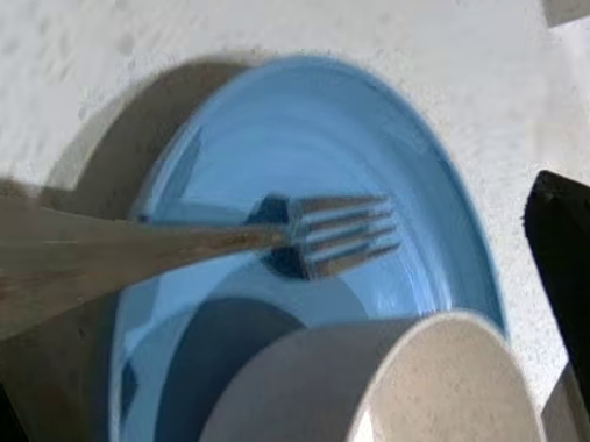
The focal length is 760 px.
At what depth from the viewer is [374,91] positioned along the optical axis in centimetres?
23.6

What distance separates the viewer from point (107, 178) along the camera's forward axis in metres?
0.184

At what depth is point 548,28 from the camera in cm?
46.1

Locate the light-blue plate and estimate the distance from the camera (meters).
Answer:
(307, 141), 0.227 meters

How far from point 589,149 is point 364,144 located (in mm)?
298

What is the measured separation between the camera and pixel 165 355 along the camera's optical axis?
175 mm

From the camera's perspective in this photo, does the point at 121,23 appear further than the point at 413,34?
No

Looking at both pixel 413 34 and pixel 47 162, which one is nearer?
pixel 47 162

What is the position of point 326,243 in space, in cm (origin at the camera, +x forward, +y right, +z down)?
(22.7, 0.8, 0.7)

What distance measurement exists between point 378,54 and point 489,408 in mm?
145

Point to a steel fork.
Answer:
(142, 249)

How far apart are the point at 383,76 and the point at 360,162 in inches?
2.70

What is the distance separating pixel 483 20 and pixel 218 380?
26.4 cm

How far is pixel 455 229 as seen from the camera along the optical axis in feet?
0.886

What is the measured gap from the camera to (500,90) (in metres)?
0.394

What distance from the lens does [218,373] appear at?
0.189m

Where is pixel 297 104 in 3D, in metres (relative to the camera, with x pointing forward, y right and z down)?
(0.220, 0.000, -0.033)

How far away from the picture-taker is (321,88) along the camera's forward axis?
0.223m

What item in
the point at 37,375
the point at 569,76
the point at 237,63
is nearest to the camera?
the point at 37,375
